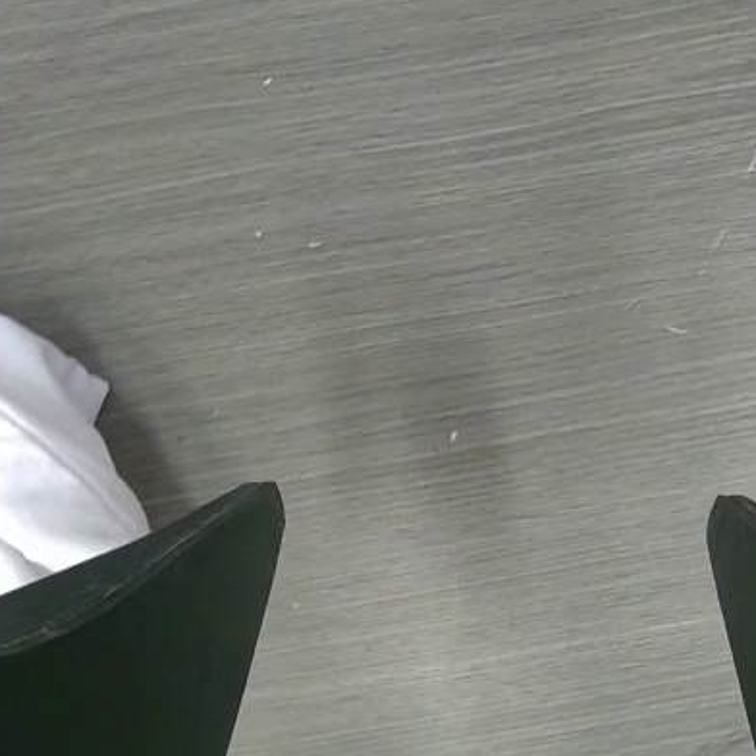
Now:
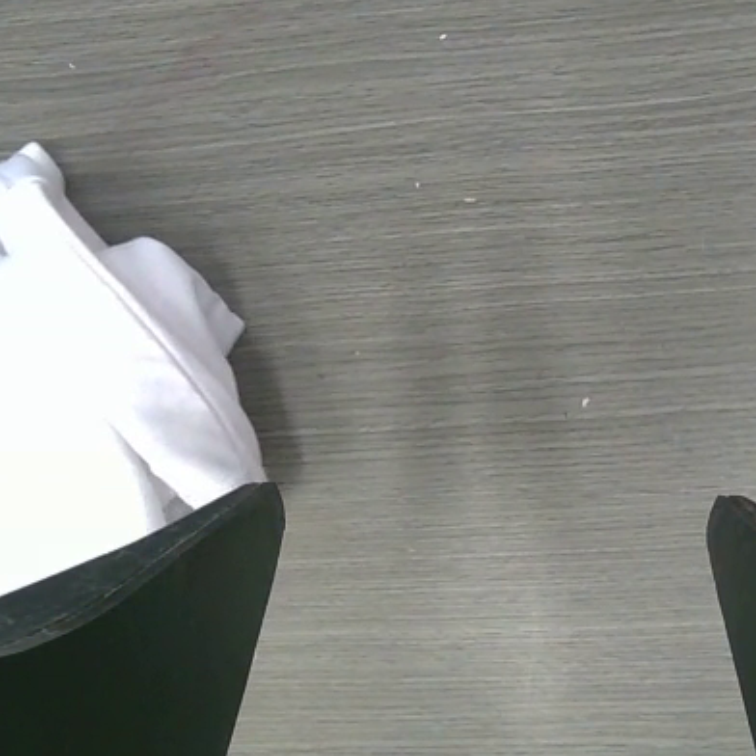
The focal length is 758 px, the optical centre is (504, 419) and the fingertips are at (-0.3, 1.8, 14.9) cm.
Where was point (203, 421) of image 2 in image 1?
[75, 496]
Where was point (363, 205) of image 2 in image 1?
[204, 259]
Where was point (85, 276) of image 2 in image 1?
out of view
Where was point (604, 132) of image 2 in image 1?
[441, 166]
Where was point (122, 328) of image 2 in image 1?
out of view
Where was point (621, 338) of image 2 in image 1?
[483, 368]
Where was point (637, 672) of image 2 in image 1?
[537, 696]
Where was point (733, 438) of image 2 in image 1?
[602, 455]
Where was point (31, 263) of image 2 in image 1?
out of view
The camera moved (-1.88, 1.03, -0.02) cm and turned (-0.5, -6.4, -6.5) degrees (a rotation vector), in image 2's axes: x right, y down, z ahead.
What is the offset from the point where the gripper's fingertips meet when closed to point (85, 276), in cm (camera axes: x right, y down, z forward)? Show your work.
In image 1: out of view, so can't triangulate
Depth: about 24.9 cm
Right of the camera = (x - centre x) * depth / focal length = (85 - 504) * 24.9 / 758 = -13.8 cm
Down from the camera = (y - centre y) * depth / focal length = (276 - 419) * 24.9 / 758 = -4.7 cm
Offset = (right, down, depth) - fingertips = (-13.8, -4.7, 24.9) - (-0.3, 1.8, 14.9) = (-13.5, -6.5, 10.0) cm
If I closed now, would that point be between the fingertips? no
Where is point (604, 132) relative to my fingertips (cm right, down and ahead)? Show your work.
In image 1: (441, 166)
Lens distortion: small
Corrected for the turn = (441, 166) rotated by (0.5, 6.4, 6.5) degrees = (555, 158)
Disparity in x = 555 - 604 = -49 px
Pixels from centre = 555 - 504 = 51 px
Depth = (focal length * move right - pixels from centre * move ahead) / disparity = (758 * (-1.88) - 51 * (-0.02)) / (-49) = (-1425.04 - (-1.02)) / (-49) = -1424.02 / (-49) = 29.1 cm
Right of the camera = (x - centre x) * depth / focal length = (604 - 504) * 29.1 / 758 = 3.8 cm
Down from the camera = (y - centre y) * depth / focal length = (132 - 419) * 29.1 / 758 = -11.0 cm
Offset = (right, down, depth) - fingertips = (3.8, -11.0, 29.1) - (-0.3, 1.8, 14.9) = (4.1, -12.8, 14.2) cm
If I closed now, would that point be between the fingertips? no
